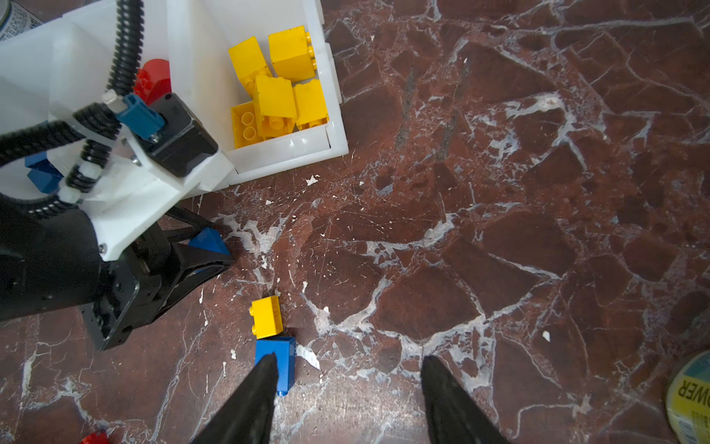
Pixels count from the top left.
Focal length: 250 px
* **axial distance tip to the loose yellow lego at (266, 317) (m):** 0.11
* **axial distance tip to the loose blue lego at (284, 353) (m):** 0.09
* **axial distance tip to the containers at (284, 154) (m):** 0.17
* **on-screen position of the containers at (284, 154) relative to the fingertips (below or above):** above
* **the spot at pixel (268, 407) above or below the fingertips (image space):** below
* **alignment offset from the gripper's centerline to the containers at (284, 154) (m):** 0.05 to the left / 0.04 up
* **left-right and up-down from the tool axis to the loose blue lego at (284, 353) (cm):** 5 to the left / 11 down
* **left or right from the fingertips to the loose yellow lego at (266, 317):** left
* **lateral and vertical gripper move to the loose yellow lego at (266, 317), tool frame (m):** 0.07 to the left / 0.09 down
